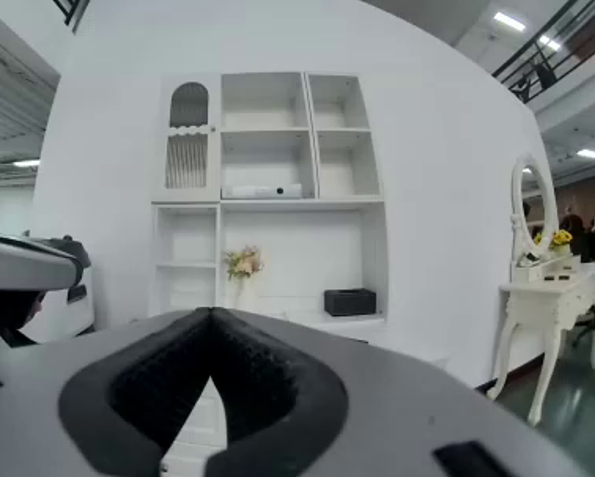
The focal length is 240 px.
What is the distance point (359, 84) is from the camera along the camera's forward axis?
105.5 centimetres

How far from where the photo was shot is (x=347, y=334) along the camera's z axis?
96.2 centimetres

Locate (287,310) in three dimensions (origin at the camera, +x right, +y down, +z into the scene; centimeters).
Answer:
(-4.0, 35.0, 118.1)

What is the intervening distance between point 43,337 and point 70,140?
1.185 metres

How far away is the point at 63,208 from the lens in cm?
92.3

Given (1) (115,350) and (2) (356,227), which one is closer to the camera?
(1) (115,350)

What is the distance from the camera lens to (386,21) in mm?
1402

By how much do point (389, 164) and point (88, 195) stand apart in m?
1.632

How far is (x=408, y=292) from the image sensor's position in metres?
1.114

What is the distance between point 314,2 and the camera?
128.7 cm

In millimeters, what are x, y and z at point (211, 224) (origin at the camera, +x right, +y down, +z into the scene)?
(-420, -63, 1133)

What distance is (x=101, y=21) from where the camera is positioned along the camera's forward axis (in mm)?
946

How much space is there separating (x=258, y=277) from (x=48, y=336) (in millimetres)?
939

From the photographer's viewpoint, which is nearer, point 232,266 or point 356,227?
point 232,266

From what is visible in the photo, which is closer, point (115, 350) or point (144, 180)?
point (115, 350)

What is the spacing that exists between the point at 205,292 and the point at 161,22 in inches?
72.06

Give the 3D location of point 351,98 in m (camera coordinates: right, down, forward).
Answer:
(0.321, -0.703, 1.146)

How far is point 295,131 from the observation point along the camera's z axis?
0.989m

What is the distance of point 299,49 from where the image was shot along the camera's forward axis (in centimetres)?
121.3

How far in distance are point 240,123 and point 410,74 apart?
115.8 cm

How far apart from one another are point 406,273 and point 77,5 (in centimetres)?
326.0
